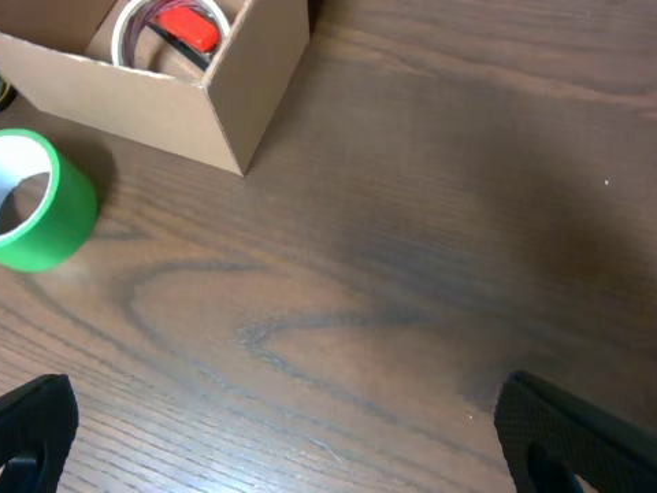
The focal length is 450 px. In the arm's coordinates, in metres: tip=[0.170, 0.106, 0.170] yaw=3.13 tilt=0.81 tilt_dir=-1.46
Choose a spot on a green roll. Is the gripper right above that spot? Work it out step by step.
Green roll: at (11, 155)
Where the gripper would land: (323, 414)
Offset right in the image ≈ -0.216 m
Offset up in the image ≈ 0.171 m
Image right, in the arm's axes = (cos(yaw), sin(yaw)) = (cos(3.13), sin(3.13)) = (-1.000, 0.012)
Image up, in the arm's axes = (-sin(yaw), cos(yaw)) = (-0.012, -1.000)
Move = offset right · image right + offset up · image up = -0.216 · (-1.000, 0.012) + 0.171 · (-0.012, -1.000) = (0.214, -0.174) m
Goal = tip + move = (0.170, 0.106) + (0.214, -0.174) = (0.384, -0.068) m
Distance to move = √(0.214² + (-0.174)²) = 0.276 m
Lined up (within 0.02 m)? 0.276 ≥ 0.02, so no
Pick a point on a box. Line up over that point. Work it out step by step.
Box: at (195, 114)
Where the gripper would land: (323, 414)
Offset right in the image ≈ -0.067 m
Offset up in the image ≈ 0.163 m
Image right, in the arm's axes = (cos(yaw), sin(yaw)) = (cos(3.13), sin(3.13)) = (-1.000, 0.012)
Image up, in the arm's axes = (-sin(yaw), cos(yaw)) = (-0.012, -1.000)
Move = offset right · image right + offset up · image up = -0.067 · (-1.000, 0.012) + 0.163 · (-0.012, -1.000) = (0.065, -0.164) m
Goal = tip + move = (0.170, 0.106) + (0.065, -0.164) = (0.235, -0.058) m
Distance to move = √(0.065² + (-0.164)²) = 0.176 m
Lined up before the move (within 0.02 m)? 0.176 ≥ 0.02, so no
